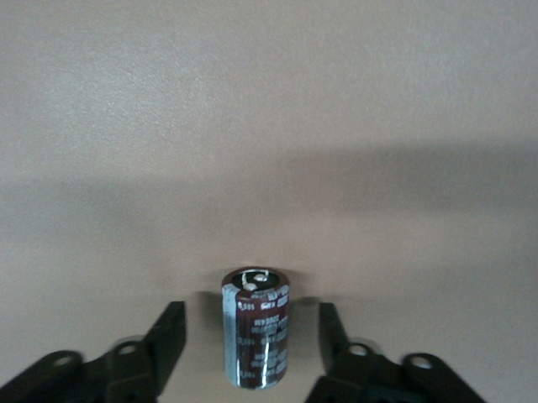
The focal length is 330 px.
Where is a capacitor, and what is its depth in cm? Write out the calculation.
Position in the image: (255, 291)
Edge pixels: (224, 328), (287, 328)
Apparent size = 287 - 224 = 63 px
Real size: about 2.7 cm
Depth = focal length * real size / apparent size = 330 * 2.7 / 63 = 14.1 cm
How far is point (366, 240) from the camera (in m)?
0.151
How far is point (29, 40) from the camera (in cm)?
14.4
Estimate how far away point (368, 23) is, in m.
0.131
